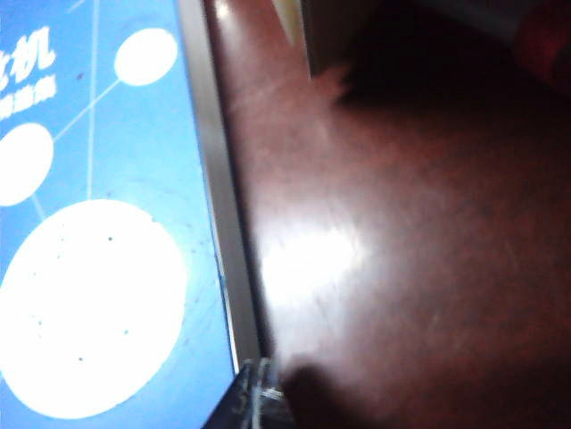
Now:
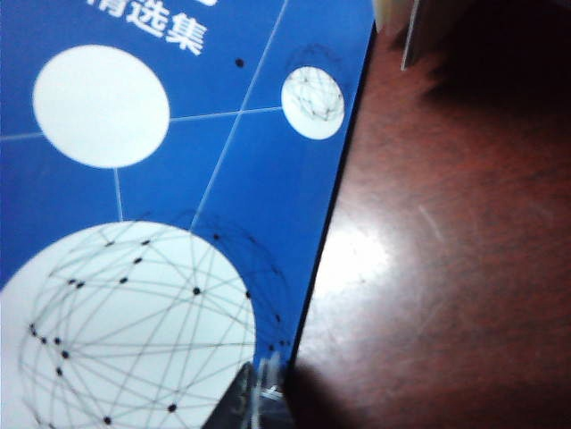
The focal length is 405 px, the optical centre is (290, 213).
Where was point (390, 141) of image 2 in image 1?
[308, 143]
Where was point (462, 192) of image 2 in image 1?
[370, 185]
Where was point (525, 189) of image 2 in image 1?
[422, 179]
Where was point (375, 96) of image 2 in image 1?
[294, 103]
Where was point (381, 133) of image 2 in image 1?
[300, 136]
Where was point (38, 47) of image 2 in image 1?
out of view
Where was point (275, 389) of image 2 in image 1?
on the gripper
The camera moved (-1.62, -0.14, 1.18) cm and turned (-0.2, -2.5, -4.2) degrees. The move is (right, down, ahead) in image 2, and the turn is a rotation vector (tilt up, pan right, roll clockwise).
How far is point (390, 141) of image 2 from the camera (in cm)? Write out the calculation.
Same point in image 1: (308, 143)
Lens distortion: small
Without the rotation = (308, 143) rotated by (0.2, 2.5, 4.2) degrees = (331, 143)
Shift in x = 331 - 390 = -59 px
Pixels from centre = 331 - 290 = 41 px
Depth = (focal length * move right - pixels from centre * move ahead) / shift = (405 * (-1.62) - 41 * 1.18) / (-59) = (-656.1 - 48.38) / (-59) = -704.48 / (-59) = 11.9 cm
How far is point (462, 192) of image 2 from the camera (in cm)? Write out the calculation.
Same point in image 1: (370, 185)
Lens distortion: small
Without the rotation = (370, 185) rotated by (0.2, 2.5, 4.2) degrees = (390, 190)
Shift in x = 390 - 462 = -72 px
Pixels from centre = 390 - 290 = 100 px
Depth = (focal length * move right - pixels from centre * move ahead) / shift = (405 * (-1.62) - 100 * 1.18) / (-72) = (-656.1 - 118) / (-72) = -774.1 / (-72) = 10.8 cm
